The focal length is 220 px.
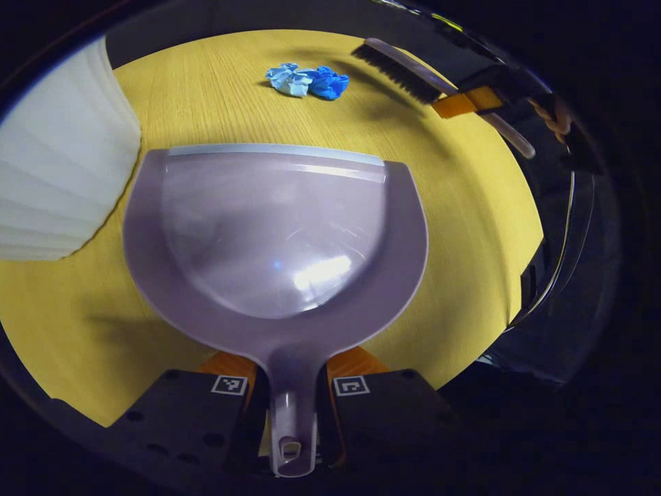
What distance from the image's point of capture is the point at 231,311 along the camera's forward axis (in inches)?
5.29

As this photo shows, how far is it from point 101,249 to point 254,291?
169mm

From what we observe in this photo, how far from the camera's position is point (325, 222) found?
6.69 inches

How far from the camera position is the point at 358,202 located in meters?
0.178

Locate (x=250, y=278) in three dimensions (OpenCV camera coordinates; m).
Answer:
(-0.056, 0.025, 0.147)

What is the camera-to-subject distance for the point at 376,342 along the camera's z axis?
7.53 inches

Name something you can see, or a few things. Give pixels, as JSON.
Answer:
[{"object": "yellow desktop", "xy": [469, 227]}]

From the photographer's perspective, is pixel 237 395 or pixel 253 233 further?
pixel 253 233

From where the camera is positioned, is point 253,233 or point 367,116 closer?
point 253,233

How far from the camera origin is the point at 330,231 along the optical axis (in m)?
0.170

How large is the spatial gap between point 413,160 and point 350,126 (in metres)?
0.084

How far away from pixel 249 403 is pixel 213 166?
0.175m

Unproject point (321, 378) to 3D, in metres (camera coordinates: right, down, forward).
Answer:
(-0.001, 0.071, 0.089)

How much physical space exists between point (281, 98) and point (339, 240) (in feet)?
0.616

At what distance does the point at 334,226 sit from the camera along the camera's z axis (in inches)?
6.76

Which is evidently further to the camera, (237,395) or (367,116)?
(367,116)

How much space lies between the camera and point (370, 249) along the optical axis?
175 millimetres

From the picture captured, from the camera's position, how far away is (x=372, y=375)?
80 mm
